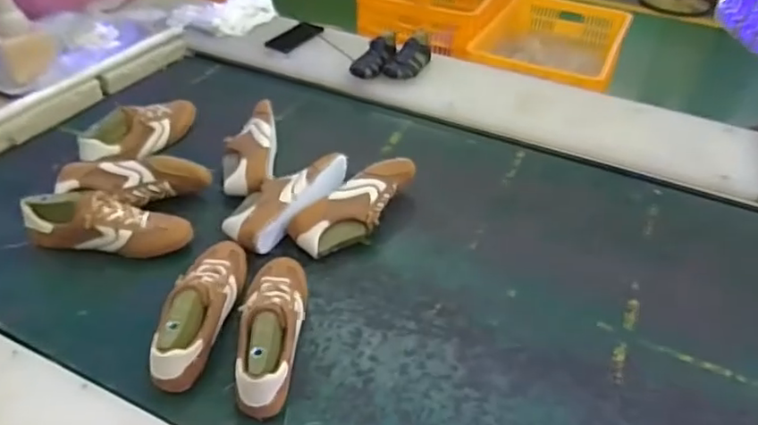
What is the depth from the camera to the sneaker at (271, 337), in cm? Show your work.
Opposite edges: (279, 256), (262, 419)
Real size parallel to the image plane ~ 22.5 cm
Apparent size = sqrt((279 - 262)**2 + (419 - 256)**2) = 164 px
Focal length ~ 600 px
Distance from the camera = focal length * real size / apparent size = 600 * 22.5 / 164 = 82.3 cm
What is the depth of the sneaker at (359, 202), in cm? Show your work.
Opposite edges: (298, 246), (416, 166)
Real size parallel to the image plane ~ 24.9 cm
Apparent size = sqrt((416 - 298)**2 + (246 - 166)**2) = 143 px
Distance from the camera = focal length * real size / apparent size = 600 * 24.9 / 143 = 104.5 cm
